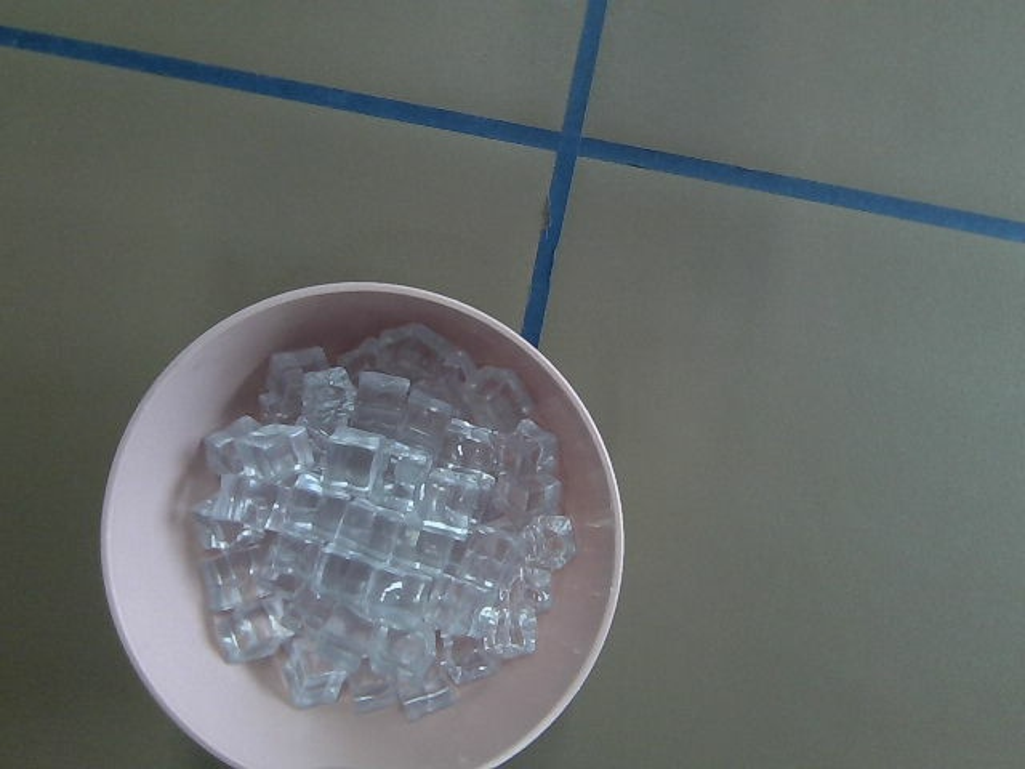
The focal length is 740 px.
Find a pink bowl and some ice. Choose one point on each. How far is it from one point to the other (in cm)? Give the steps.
Pink bowl: pixel (233, 708), depth ~ 31.2 cm
Ice: pixel (250, 632), depth ~ 33.3 cm
Gap in the image plane ~ 2.6 cm
Depth gap = 33.3 - 31.2 = 2.1 cm
Straight-line distance = sqrt(gap in the image plane**2 + depth gap**2) = sqrt(2.6**2 + 2.1**2) = 3.3 cm
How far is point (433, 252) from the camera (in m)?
0.38
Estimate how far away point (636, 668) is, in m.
0.38
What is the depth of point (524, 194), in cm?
38.0
